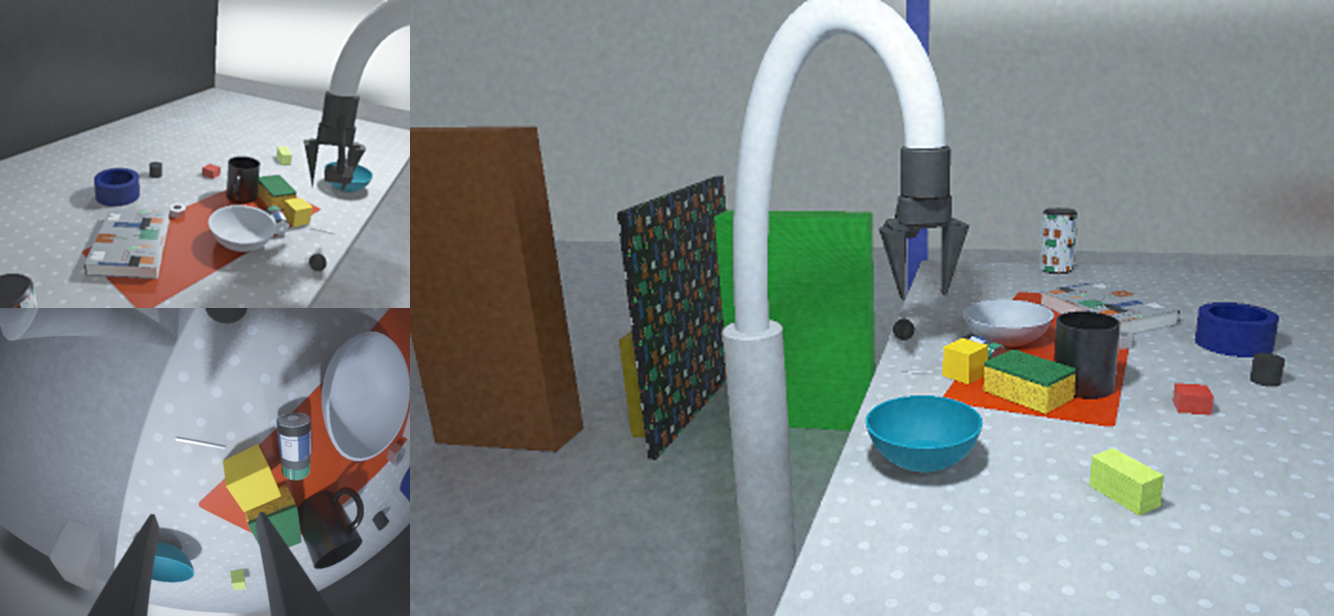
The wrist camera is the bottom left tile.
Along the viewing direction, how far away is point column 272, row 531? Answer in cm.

Looks like 7.7 cm.

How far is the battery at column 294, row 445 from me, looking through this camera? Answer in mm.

I'd say 150 mm.

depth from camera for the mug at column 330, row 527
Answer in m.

It's about 0.176 m away.

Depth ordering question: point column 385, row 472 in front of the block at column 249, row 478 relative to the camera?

nope

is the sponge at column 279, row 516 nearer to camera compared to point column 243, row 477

nope

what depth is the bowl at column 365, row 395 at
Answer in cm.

Roughly 14.1 cm.

